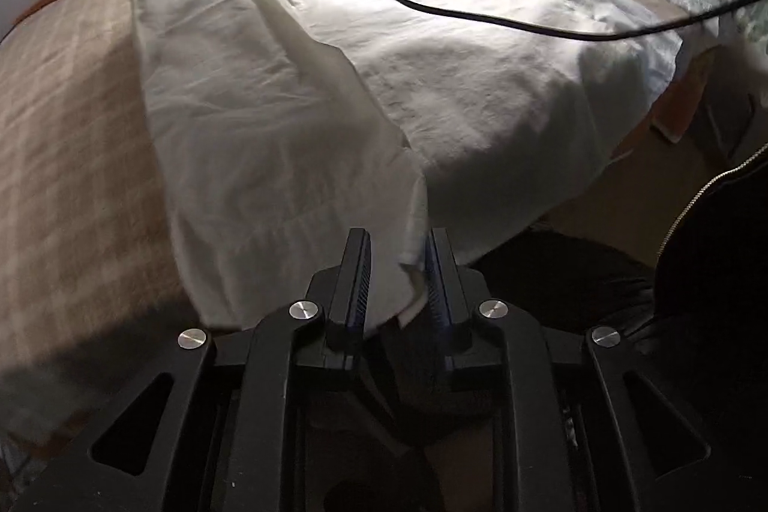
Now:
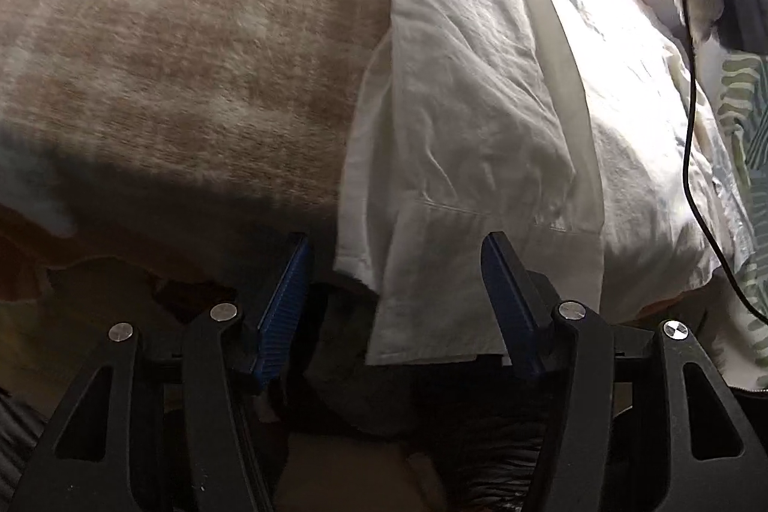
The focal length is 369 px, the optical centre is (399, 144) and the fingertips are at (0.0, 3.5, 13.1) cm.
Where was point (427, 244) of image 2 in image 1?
[243, 275]
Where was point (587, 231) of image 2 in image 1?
[398, 167]
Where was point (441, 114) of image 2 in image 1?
[202, 183]
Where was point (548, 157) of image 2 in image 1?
[309, 141]
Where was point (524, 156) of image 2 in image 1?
[286, 157]
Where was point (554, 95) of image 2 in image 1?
[318, 76]
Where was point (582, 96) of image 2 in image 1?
[340, 58]
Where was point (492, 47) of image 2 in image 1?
[244, 89]
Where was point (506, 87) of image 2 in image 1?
[257, 115]
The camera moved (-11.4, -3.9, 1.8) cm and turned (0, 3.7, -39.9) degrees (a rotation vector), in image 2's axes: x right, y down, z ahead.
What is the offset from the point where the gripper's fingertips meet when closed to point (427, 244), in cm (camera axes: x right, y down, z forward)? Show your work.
Same point in image 1: (243, 275)
Lens distortion: too large to triangulate
Depth ~ 13.2 cm
Right of the camera = (x - centre x) * depth / focal length = (427 - 399) * 13.2 / 369 = 1.0 cm
Down from the camera = (y - centre y) * depth / focal length = (244 - 144) * 13.2 / 369 = 3.6 cm
From the fingertips = (right, down, depth) - fingertips = (1.0, 3.6, 13.2) - (0.0, 3.5, 13.1) = (1.0, 0.1, 0.1) cm
Between the fingers? yes
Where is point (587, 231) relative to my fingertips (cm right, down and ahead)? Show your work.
Same point in image 1: (398, 167)
Lens distortion: too large to triangulate
Depth ~ 16.8 cm
Right of the camera ~ 9.6 cm
Down from the camera ~ 4.5 cm
From the fingertips = (right, down, depth) - fingertips = (9.6, 4.5, 16.8) - (0.0, 3.5, 13.1) = (9.6, 1.0, 3.7) cm
Between the fingers? no
